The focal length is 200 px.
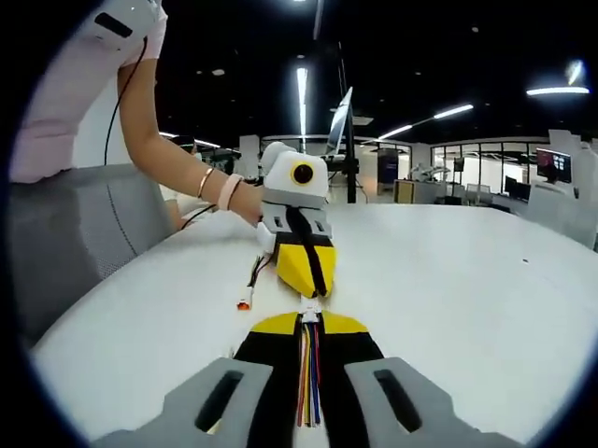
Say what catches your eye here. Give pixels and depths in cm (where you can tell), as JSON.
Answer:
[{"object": "small white JST connector", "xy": [310, 306], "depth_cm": 13.7}, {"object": "orange-and-white plug", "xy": [244, 303], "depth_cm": 14.5}, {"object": "loose spare cable", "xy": [252, 278]}, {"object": "table", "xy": [467, 280], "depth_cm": 15.8}]

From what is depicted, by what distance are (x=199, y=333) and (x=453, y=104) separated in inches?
190.13

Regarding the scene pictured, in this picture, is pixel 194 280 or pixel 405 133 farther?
pixel 405 133

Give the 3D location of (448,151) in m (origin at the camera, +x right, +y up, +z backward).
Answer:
(4.313, 2.324, -4.481)

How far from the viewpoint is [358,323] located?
0.306 ft

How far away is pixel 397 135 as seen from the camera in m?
4.734

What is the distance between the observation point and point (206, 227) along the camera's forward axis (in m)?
0.385

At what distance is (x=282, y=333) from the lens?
0.284 ft

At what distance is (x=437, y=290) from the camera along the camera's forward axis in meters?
0.152

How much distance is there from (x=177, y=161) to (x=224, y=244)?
0.158m

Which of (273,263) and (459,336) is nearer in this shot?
(459,336)

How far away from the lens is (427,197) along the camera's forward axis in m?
4.310

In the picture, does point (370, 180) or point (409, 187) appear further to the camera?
point (370, 180)

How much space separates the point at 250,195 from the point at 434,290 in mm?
265

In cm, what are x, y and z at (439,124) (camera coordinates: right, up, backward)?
(359.9, 278.6, -383.2)

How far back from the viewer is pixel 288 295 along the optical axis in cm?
16.4

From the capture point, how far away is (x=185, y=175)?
0.262 m

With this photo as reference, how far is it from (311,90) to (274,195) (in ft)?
12.490
